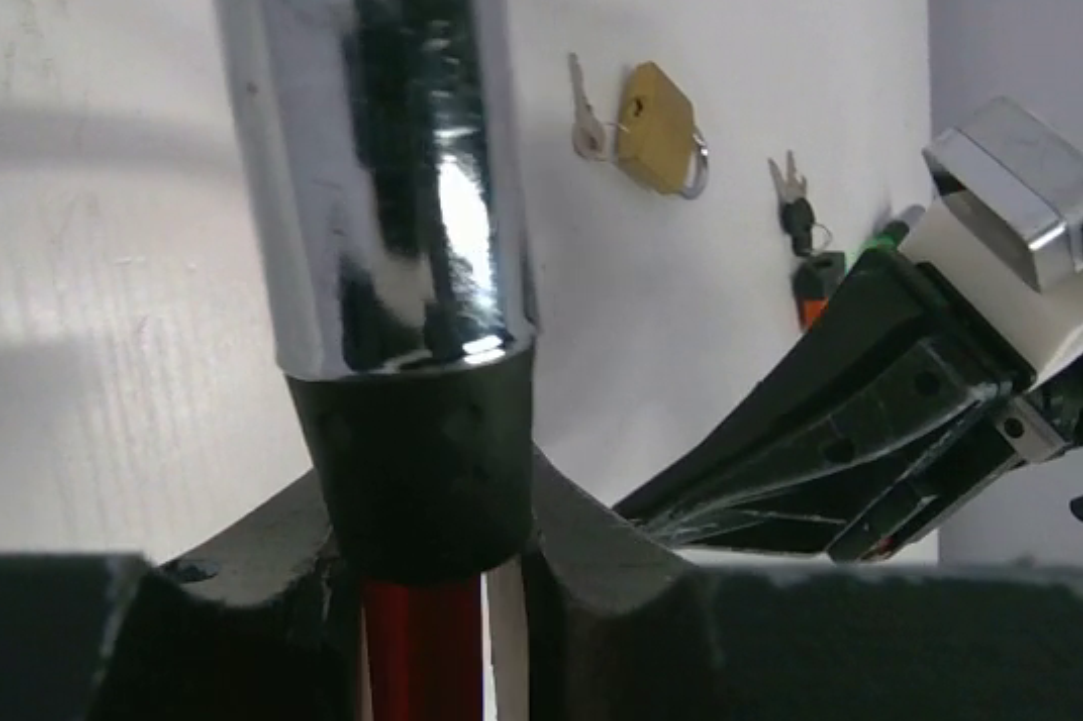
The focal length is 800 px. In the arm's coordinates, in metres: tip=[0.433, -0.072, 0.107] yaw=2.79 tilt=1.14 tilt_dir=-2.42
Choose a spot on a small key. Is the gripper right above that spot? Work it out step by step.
Small key: at (586, 134)
Going straight down, the gripper lands at: (205, 403)
Gap right in the image ≈ 0.173 m
Gap up in the image ≈ 0.108 m
Image right, in the arm's axes = (cos(yaw), sin(yaw)) = (cos(2.79), sin(2.79)) = (-0.939, 0.344)
Image up, in the arm's axes = (-sin(yaw), cos(yaw)) = (-0.344, -0.939)
Move = gap right × image right + gap up × image up = 0.173 × (-0.939, 0.344) + 0.108 × (-0.344, -0.939) = (-0.200, -0.042) m
Target = tip + move = (0.433, -0.072) + (-0.200, -0.042) = (0.233, -0.114) m
Length of the move = √((-0.200)² + (-0.042)²) = 0.204 m
Lined up (within 0.02 m)? 0.204 ≥ 0.02, so no
